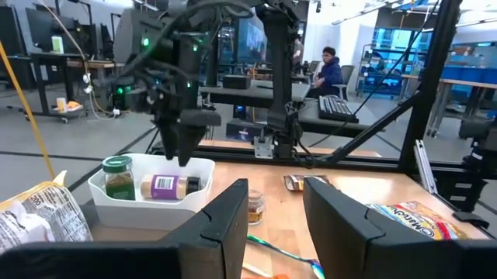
| measured depth of the red Maruchan ramen pack at x=409, y=213 | 17.7 in. |
| the small jar at x=119, y=182 real-world length | 2.8 in. |
| distance camera to the green lid | 16.3 in. |
